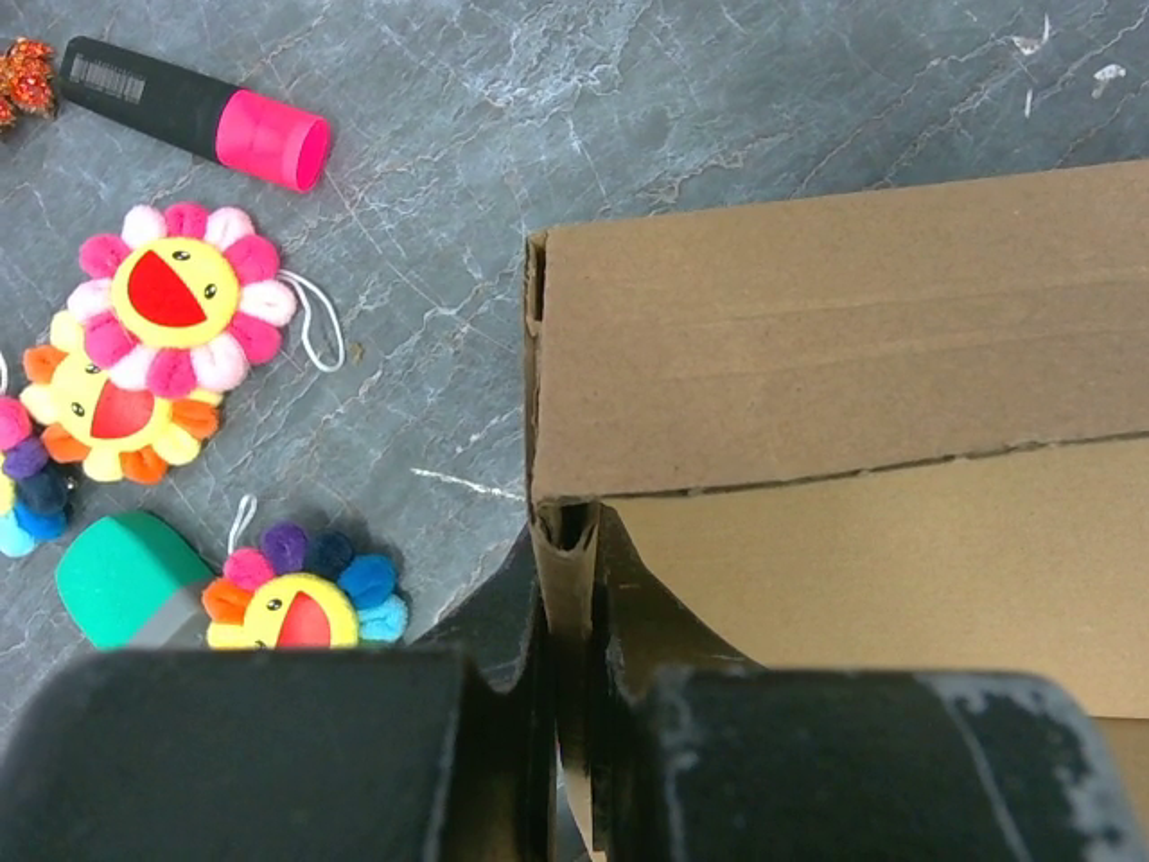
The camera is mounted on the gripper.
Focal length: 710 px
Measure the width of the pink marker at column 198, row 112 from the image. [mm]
27 mm

